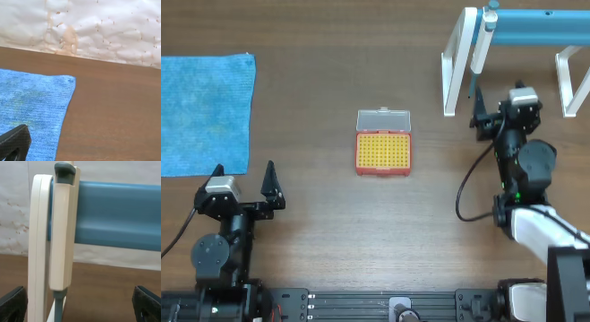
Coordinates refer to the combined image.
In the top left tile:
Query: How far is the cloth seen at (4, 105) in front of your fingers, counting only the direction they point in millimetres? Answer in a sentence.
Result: It's 179 millimetres.
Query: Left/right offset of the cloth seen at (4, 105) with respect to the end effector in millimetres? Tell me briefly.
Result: 217 millimetres to the left, approximately.
